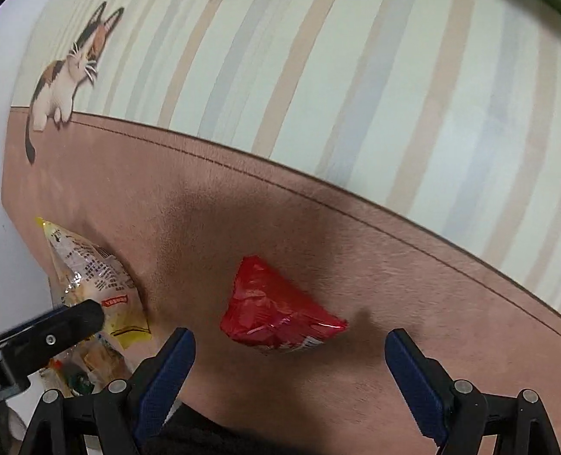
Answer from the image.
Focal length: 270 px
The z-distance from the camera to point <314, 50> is 119 millimetres.
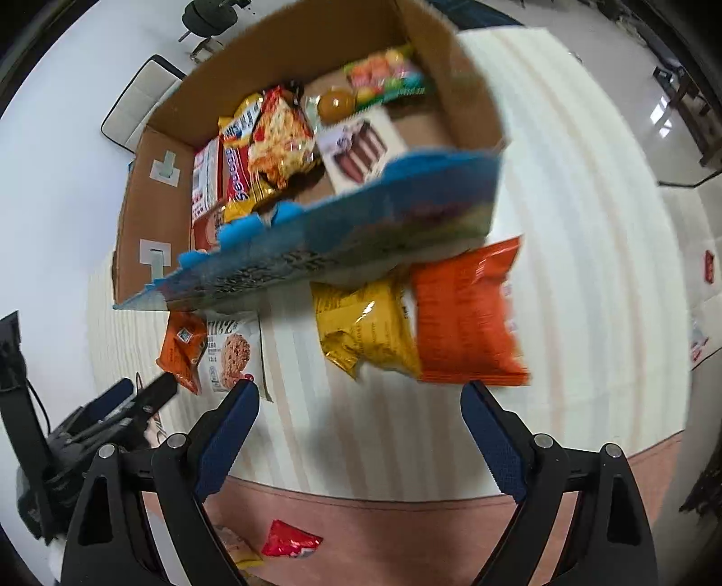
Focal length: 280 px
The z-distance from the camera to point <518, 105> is 174 millimetres.
